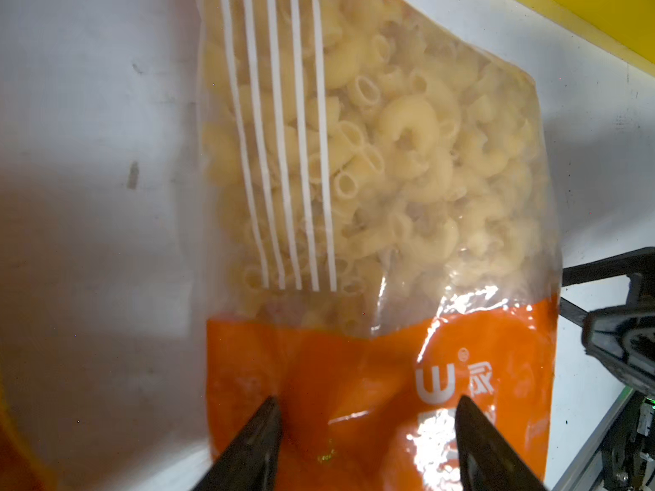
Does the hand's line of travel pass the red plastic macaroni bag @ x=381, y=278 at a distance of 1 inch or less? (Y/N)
N
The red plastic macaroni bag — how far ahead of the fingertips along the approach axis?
approximately 0.6 inches
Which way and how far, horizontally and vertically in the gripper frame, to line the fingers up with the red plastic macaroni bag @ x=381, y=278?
right: 0.2 inches; up: 1.5 inches
